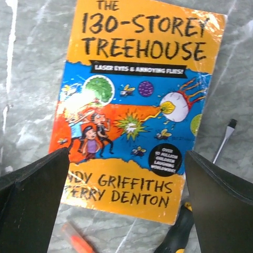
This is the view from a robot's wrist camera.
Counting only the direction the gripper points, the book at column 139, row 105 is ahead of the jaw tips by 0.066 m.
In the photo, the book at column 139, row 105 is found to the right of the gripper.
